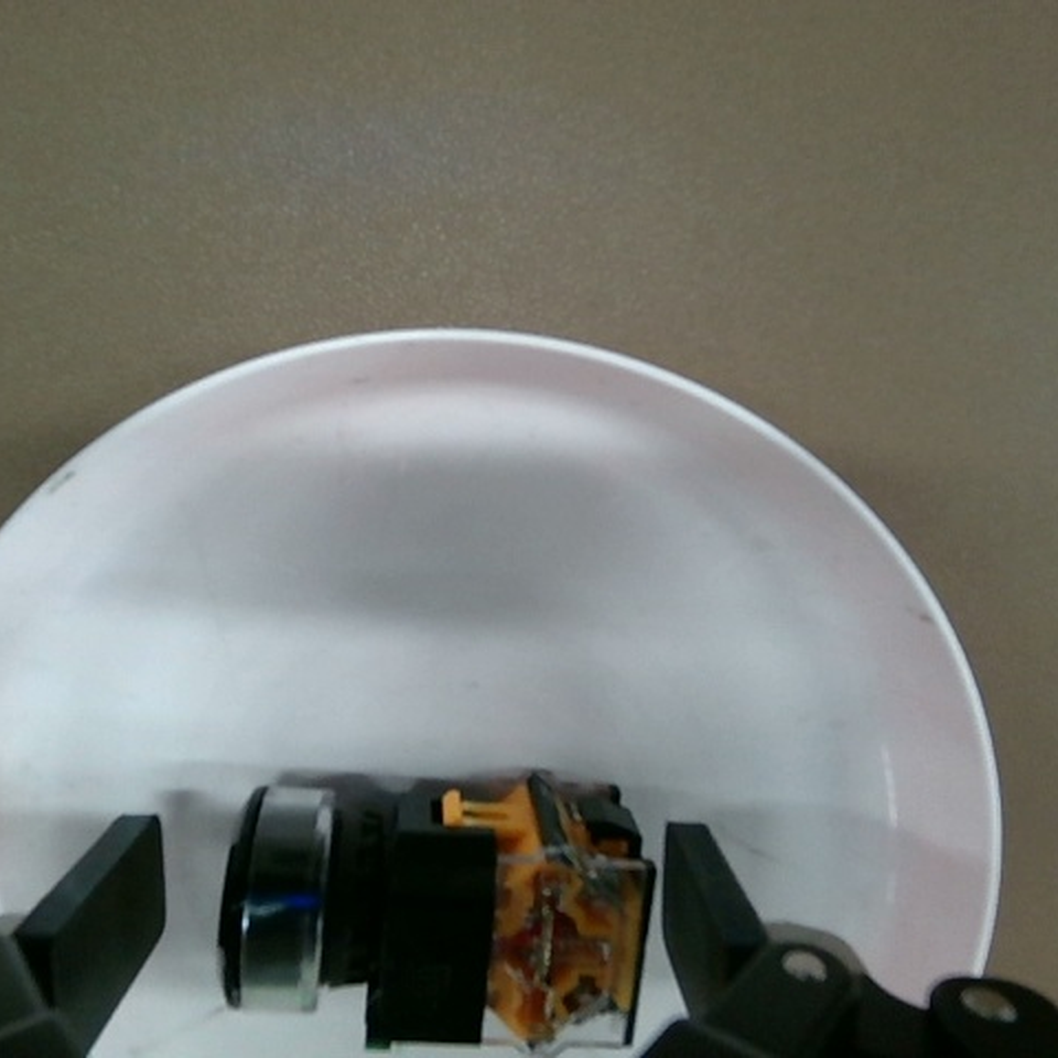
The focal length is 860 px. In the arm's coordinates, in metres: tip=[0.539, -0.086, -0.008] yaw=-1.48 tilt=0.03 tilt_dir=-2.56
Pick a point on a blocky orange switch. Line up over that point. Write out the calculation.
Blocky orange switch: at (439, 929)
Where the gripper would land: (420, 842)
Error right in the image: about 0.004 m
Error up in the image: about 0.003 m
Image right, in the arm's axes = (cos(yaw), sin(yaw)) = (cos(-1.48), sin(-1.48)) = (0.091, -0.996)
Image up, in the arm's axes = (-sin(yaw), cos(yaw)) = (0.996, 0.091)
Move = error right * image right + error up * image up = 0.004 * (0.091, -0.996) + 0.003 * (0.996, 0.091) = (0.003, -0.004) m
New position = tip + move = (0.539, -0.086) + (0.003, -0.004) = (0.542, -0.090) m
Length of the move = sqrt(0.003^2 + (-0.004)^2) = 0.005 m
Lined up already (within 0.02 m)? 0.005 < 0.02, so yes
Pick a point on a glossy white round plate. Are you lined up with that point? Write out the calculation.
Glossy white round plate: at (430, 549)
Where the gripper would land: (420, 842)
Error right in the image: about 0.003 m
Error up in the image: about 0.058 m
Image right, in the arm's axes = (cos(yaw), sin(yaw)) = (cos(-1.48), sin(-1.48)) = (0.091, -0.996)
Image up, in the arm's axes = (-sin(yaw), cos(yaw)) = (0.996, 0.091)
Move = error right * image right + error up * image up = 0.003 * (0.091, -0.996) + 0.058 * (0.996, 0.091) = (0.058, 0.002) m
New position = tip + move = (0.539, -0.086) + (0.058, 0.002) = (0.597, -0.084) m
Length of the move = sqrt(0.058^2 + 0.002^2) = 0.058 m
Lined up (within 0.02 m)? 0.058 >= 0.02, so no
